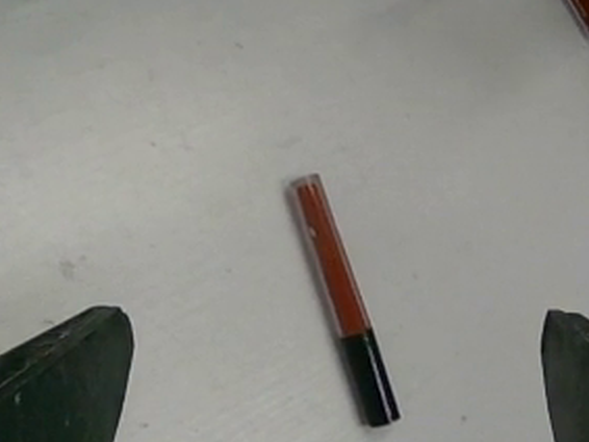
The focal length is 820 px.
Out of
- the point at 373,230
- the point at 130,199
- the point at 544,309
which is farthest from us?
the point at 544,309

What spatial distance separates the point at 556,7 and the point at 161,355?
0.895 feet

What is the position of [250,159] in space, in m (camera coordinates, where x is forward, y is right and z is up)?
(0.332, -0.017, 0.025)

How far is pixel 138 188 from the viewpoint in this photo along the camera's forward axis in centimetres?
31.1

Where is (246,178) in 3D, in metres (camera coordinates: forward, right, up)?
(0.330, -0.019, 0.017)

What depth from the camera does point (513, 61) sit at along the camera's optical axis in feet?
1.314

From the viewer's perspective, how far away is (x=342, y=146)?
1.151ft

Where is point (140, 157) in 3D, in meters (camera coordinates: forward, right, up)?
(0.314, -0.057, 0.024)

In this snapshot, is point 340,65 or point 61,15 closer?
point 61,15

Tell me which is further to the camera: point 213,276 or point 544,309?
point 544,309

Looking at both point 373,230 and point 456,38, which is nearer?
point 373,230

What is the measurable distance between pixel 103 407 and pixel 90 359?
1.1 cm

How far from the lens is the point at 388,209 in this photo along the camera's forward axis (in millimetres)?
354

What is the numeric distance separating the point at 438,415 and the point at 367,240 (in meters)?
0.081

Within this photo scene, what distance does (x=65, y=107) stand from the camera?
0.306 metres

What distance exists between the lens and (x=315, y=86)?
35.1 centimetres

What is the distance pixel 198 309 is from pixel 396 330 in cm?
8.7

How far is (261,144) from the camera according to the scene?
13.20 inches

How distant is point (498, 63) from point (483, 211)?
0.252 ft

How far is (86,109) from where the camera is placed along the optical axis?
30.9 centimetres

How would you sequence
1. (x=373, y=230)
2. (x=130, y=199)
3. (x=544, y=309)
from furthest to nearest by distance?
(x=544, y=309) → (x=373, y=230) → (x=130, y=199)

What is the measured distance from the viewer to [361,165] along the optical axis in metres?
0.353

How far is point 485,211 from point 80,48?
0.190 m
